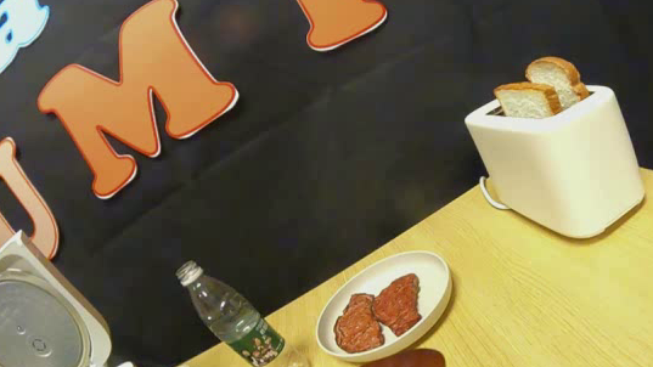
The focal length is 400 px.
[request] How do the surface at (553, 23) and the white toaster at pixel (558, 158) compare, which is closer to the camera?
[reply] It's the white toaster at pixel (558, 158).
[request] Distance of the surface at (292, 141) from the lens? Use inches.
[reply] The camera is 28.4 inches from the surface at (292, 141).
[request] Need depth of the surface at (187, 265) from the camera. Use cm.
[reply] I'd estimate 42.9 centimeters.
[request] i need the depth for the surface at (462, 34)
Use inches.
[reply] Estimated at 27.3 inches.
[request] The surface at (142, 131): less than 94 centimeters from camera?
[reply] Yes.
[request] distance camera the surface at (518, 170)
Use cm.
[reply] The surface at (518, 170) sits about 41.4 centimeters away.
